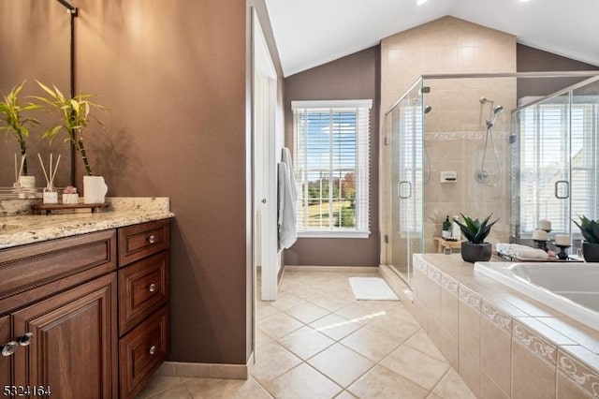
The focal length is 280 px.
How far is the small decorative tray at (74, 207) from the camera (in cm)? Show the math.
Edges: (31, 208), (108, 207)
True size ≈ 37.6 cm
Apparent size = √((108 - 31)² + (208 - 207)²) = 77 px
Distance from the camera = focal length × true size / apparent size = 280 × 37.6 / 77 = 136.7 cm
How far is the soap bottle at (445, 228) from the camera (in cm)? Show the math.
Edges: (447, 215), (446, 239)
True size ≈ 24.6 cm
Apparent size = √((447 - 446)² + (239 - 215)²) = 24 px
Distance from the camera = focal length × true size / apparent size = 280 × 24.6 / 24 = 287.0 cm
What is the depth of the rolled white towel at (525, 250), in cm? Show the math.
Edges: (495, 246), (548, 256)
True size ≈ 39.9 cm
Apparent size = √((548 - 495)² + (256 - 246)²) = 54 px
Distance from the camera = focal length × true size / apparent size = 280 × 39.9 / 54 = 206.9 cm
